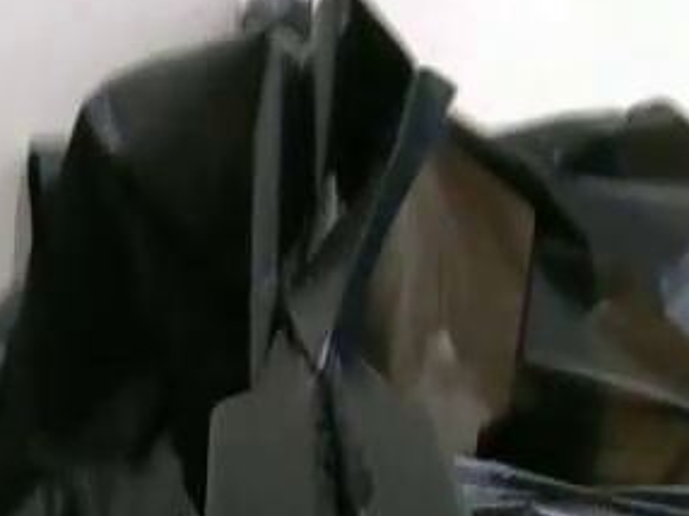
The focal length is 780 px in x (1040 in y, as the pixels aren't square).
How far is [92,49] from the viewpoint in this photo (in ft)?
1.29

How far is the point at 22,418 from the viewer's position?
332mm

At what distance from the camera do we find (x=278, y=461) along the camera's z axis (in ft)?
0.37

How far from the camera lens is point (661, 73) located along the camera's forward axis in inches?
31.16

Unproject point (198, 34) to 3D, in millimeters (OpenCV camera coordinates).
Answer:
(-81, -91, 434)

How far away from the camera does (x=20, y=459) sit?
1.089 ft

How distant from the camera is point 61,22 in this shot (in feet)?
1.24

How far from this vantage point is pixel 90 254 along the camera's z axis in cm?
35.2

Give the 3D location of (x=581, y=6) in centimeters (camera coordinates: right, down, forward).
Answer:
(19.0, -15.2, 69.0)

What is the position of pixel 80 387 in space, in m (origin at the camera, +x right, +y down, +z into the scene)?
(-0.122, 0.044, 0.349)

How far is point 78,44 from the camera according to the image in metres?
0.39

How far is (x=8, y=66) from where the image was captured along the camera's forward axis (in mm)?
362
